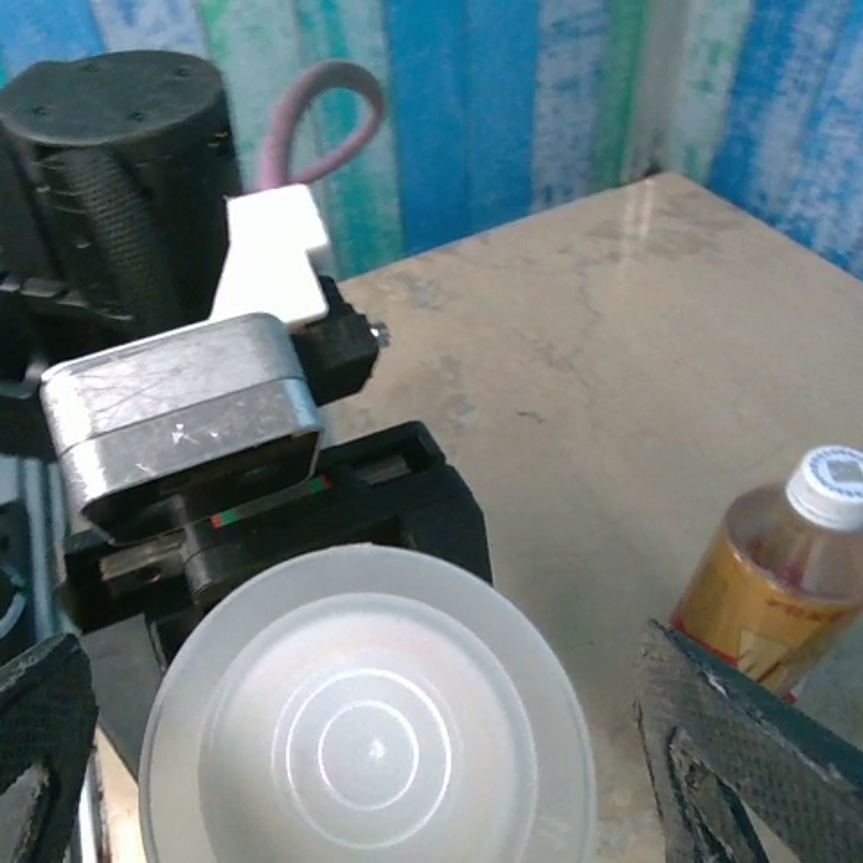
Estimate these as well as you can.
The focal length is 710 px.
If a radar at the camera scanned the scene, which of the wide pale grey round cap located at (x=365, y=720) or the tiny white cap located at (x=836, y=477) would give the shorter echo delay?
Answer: the wide pale grey round cap
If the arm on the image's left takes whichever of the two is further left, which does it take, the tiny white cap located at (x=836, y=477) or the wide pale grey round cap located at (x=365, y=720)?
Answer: the wide pale grey round cap
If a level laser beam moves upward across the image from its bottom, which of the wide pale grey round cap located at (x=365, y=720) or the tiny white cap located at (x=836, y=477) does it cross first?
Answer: the wide pale grey round cap
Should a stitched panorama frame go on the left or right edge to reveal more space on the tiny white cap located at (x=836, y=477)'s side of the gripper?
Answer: right
